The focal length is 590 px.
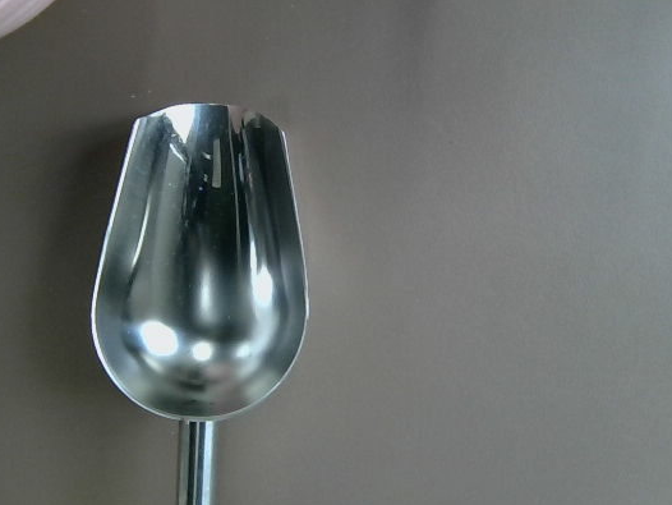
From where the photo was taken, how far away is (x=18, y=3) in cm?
19.7

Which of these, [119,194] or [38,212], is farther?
[38,212]

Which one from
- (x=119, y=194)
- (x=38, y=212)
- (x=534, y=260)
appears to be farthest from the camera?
(x=534, y=260)

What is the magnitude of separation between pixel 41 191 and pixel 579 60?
27.9 cm

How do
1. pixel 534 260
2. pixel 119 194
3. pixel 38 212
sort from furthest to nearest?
pixel 534 260, pixel 38 212, pixel 119 194

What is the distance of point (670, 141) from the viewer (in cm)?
31.3

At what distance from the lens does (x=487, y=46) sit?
0.979ft

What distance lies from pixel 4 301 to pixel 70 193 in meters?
0.07

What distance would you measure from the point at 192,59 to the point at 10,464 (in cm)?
23.5

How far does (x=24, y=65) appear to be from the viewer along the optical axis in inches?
11.12

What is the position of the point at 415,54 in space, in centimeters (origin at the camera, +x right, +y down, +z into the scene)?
(4.0, -9.9, 29.6)

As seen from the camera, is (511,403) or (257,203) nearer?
(257,203)

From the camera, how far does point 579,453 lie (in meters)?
0.34

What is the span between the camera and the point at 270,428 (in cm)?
32.0

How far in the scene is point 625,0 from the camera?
30.0cm

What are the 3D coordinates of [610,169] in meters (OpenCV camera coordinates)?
(0.142, -0.043, 0.313)

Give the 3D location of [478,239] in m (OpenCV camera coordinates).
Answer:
(0.075, -0.007, 0.313)

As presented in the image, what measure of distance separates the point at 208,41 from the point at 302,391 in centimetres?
18.6

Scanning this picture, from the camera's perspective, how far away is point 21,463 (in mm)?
312

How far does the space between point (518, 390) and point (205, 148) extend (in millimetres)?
210

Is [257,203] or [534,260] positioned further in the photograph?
[534,260]

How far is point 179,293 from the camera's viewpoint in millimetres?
282

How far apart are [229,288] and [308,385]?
73 millimetres
